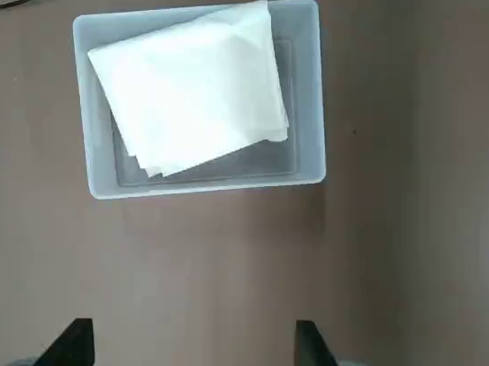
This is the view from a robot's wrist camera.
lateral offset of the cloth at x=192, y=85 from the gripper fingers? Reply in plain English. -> It comes to 2.9 cm to the left.
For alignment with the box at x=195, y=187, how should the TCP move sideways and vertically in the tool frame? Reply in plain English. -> That's 2.5 cm to the left and 4.3 cm up.
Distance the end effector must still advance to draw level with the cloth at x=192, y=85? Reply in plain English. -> Around 34.6 cm forward.
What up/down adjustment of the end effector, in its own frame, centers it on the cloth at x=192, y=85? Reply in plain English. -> The up/down move of the end effector in its own frame that lines it up with the cloth at x=192, y=85 is 18.2 cm up.
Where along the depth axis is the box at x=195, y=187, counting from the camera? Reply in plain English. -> Maybe 49.9 cm.
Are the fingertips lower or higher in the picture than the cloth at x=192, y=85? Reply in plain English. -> In the picture, the fingertips appear lower than the cloth at x=192, y=85.
